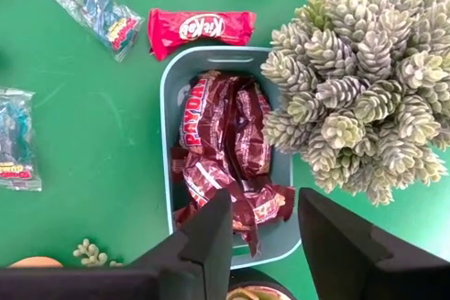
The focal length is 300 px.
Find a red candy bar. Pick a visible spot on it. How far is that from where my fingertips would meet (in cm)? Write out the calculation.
Where the fingertips would meet: pixel (264, 206), depth ≈ 10.9 cm
Red candy bar: pixel (175, 27), depth ≈ 22.3 cm
Ahead = object depth - fingertip depth = 22.3 - 10.9 = 11.4 cm
Right of the fingertips ≈ -5.5 cm
Down from the fingertips ≈ -11.4 cm
Straight-line distance = sqrt(ahead^2 + right^2 + down^2) = sqrt(11.4^2 + (-5.5)^2 + (-11.4)^2) = 17.0 cm
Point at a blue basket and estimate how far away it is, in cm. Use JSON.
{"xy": [200, 60], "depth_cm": 20.9}
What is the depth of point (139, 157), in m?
0.245
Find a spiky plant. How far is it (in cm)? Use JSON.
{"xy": [377, 74], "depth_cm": 16.2}
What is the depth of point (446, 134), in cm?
17.6
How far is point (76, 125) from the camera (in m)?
0.229
